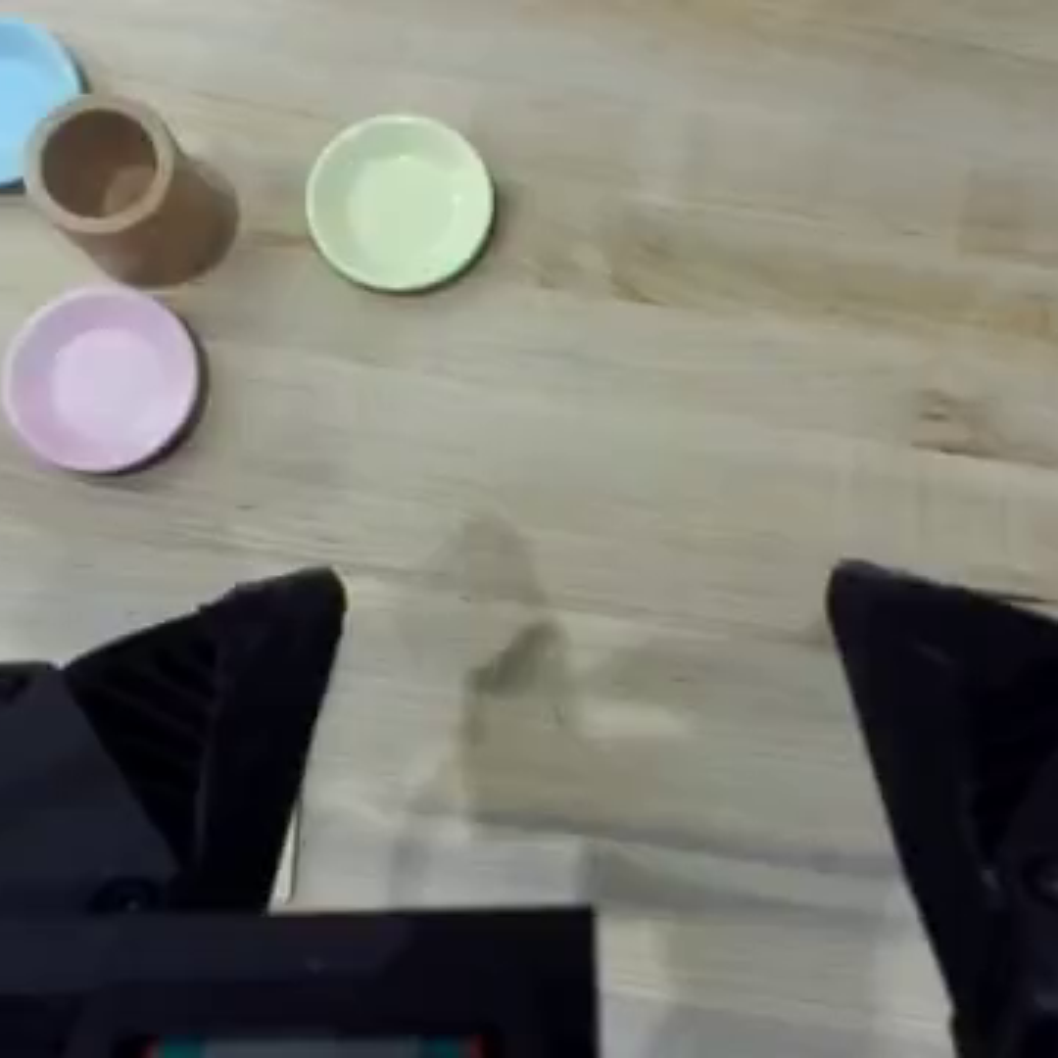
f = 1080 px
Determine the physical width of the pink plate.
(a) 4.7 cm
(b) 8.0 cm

b

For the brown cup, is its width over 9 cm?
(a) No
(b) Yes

a

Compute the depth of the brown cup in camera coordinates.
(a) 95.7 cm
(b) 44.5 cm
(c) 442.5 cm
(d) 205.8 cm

b

